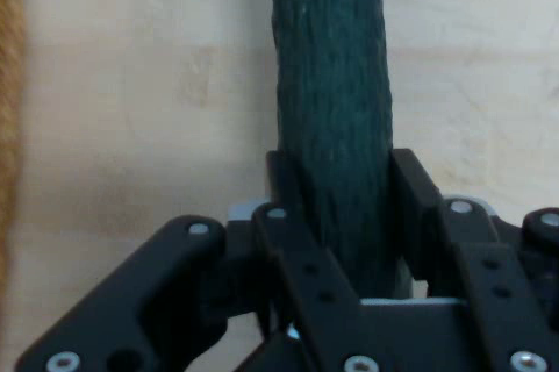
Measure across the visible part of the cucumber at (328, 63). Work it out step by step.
Actual span ~ 3.0 cm
Edge pixels: (278, 68), (386, 59)
Span in pixels = sqrt((386 - 278)**2 + (68 - 59)**2) = 108 px
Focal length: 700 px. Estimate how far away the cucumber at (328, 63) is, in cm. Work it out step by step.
Depth = focal length * actual span / span in pixels = 700 * 3.0 / 108 = 19.4 cm
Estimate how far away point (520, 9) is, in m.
0.248
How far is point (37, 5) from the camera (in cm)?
27.9
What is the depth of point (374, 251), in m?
0.178
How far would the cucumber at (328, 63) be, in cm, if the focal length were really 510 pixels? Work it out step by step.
Depth = focal length * actual span / span in pixels = 510 * 3.0 / 108 = 14.2 cm
